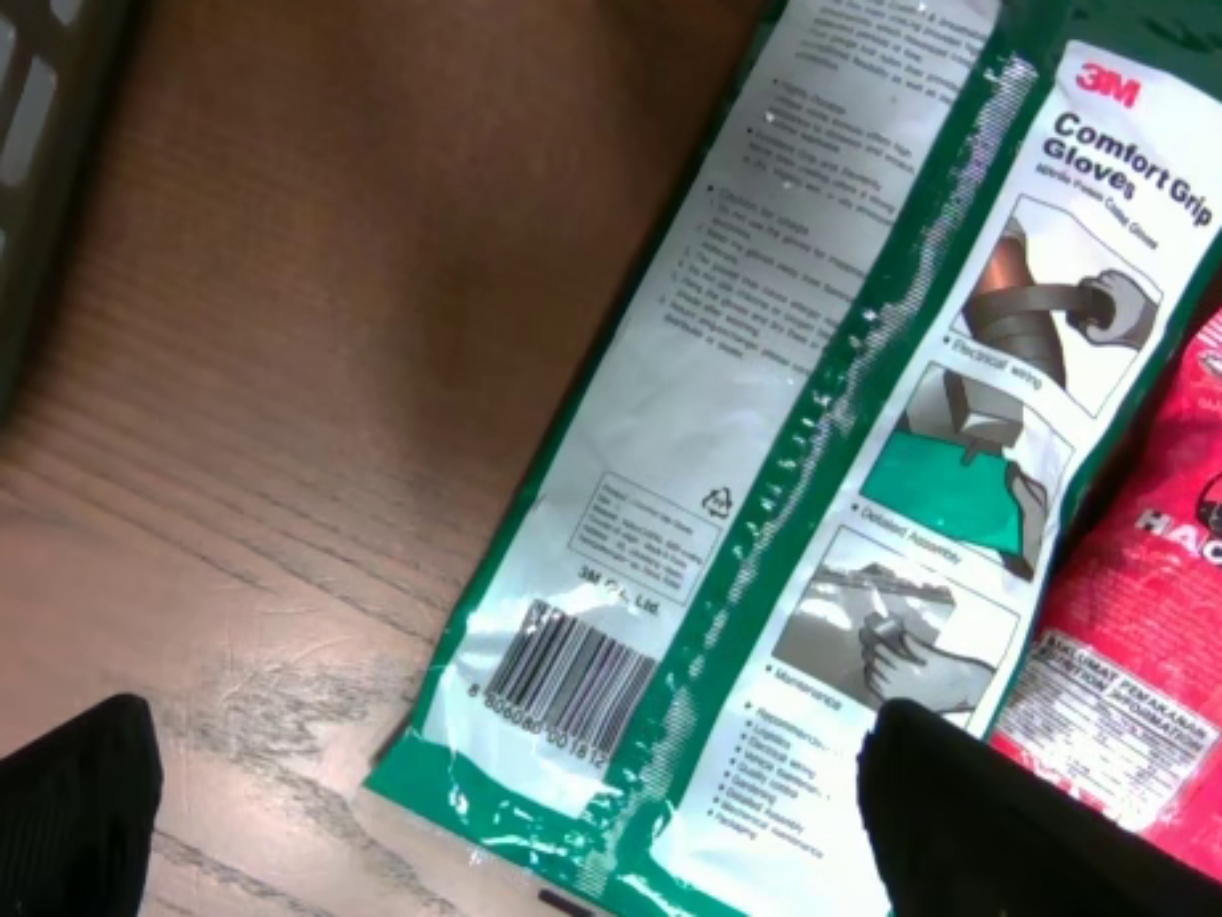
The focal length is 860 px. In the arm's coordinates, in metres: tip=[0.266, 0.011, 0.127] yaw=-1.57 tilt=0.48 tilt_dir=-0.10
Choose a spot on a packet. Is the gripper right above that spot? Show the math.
Packet: pixel (966, 197)
Going straight down, the gripper lands at: (471, 582)
Gap right in the picture ≈ 0.123 m
Gap up in the picture ≈ 0.100 m
Picture right, in the arm's axes = (cos(yaw), sin(yaw)) = (cos(-1.57), sin(-1.57)) = (0.001, -1.000)
Picture up, in the arm's axes = (-sin(yaw), cos(yaw)) = (1.000, 0.001)
Move = gap right × picture right + gap up × picture up = 0.123 × (0.001, -1.000) + 0.100 × (1.000, 0.001) = (0.100, -0.123) m
New position = tip + move = (0.266, 0.011) + (0.100, -0.123) = (0.366, -0.112) m
Length of the move = √(0.100² + (-0.123)²) = 0.159 m
Lined up (within 0.02 m)? 0.159 ≥ 0.02, so no
